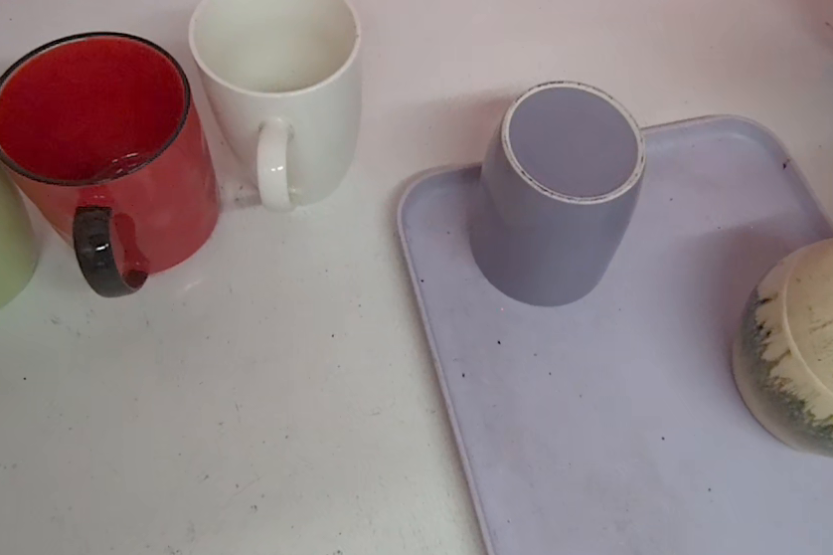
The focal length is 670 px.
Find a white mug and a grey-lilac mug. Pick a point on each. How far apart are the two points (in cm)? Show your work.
White mug: pixel (276, 29), depth ≈ 36.1 cm
Grey-lilac mug: pixel (562, 174), depth ≈ 32.5 cm
Gap across the image ≈ 16.9 cm
Depth gap = 36.1 - 32.5 = 3.6 cm
Straight-line distance = √(gap across the image² + depth gap²) = √(16.9² + 3.6²) = 17.3 cm
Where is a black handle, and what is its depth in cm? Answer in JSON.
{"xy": [97, 215], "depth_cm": 29.2}
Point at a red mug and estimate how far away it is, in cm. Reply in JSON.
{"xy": [90, 120], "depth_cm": 36.1}
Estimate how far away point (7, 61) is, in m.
0.428
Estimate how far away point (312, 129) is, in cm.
33.2
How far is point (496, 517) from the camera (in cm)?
32.8
